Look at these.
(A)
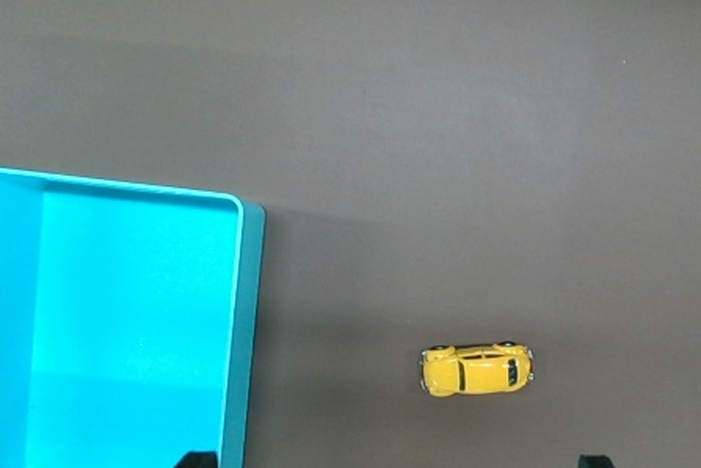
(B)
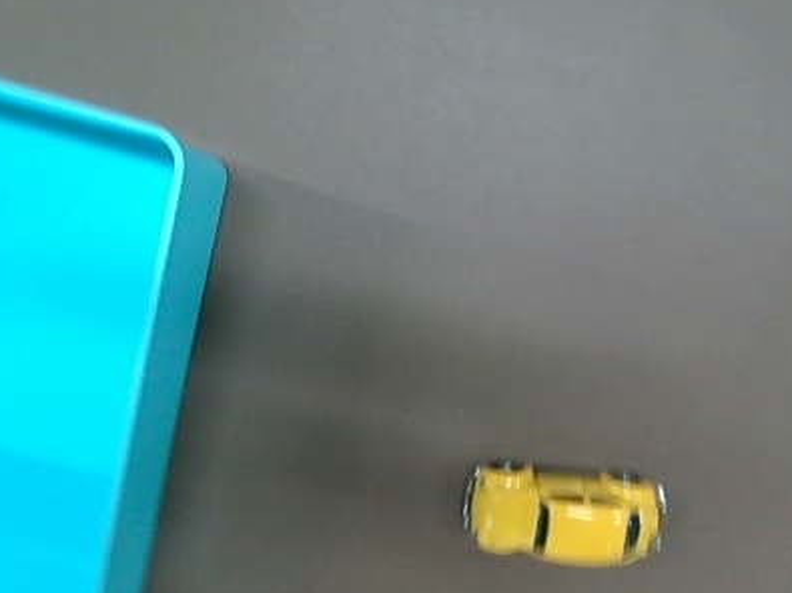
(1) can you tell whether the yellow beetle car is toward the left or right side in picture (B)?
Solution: Right
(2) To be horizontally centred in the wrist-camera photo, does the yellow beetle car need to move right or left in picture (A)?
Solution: Left
